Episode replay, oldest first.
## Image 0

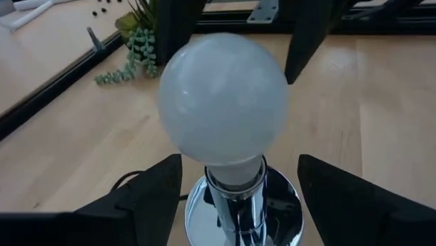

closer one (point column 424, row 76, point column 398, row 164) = Point column 398, row 164.
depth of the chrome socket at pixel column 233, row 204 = 14.9 centimeters.
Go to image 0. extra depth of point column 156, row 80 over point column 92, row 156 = 10.2 centimeters.
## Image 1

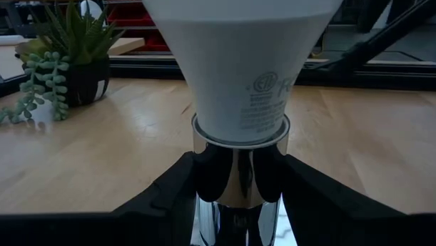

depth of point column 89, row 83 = 29.0 centimeters.
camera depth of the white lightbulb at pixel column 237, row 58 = 5.9 centimeters.
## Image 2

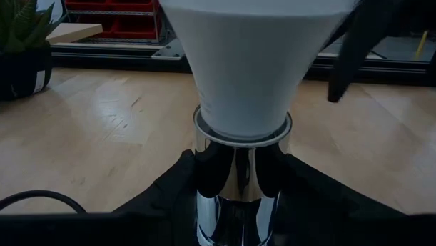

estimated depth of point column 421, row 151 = 21.0 centimeters.
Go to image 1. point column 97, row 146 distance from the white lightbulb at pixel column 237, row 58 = 20.5 centimeters.
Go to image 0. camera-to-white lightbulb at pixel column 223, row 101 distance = 8.2 centimeters.
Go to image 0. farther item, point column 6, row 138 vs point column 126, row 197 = Point column 6, row 138.
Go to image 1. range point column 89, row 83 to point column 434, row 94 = 46.8 centimeters.
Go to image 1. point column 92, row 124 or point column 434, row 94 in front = Point column 92, row 124.
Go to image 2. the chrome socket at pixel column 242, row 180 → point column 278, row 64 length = 4.4 centimeters.
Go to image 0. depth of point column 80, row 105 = 37.0 centimeters.
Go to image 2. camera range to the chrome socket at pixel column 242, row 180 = 8.5 centimeters.
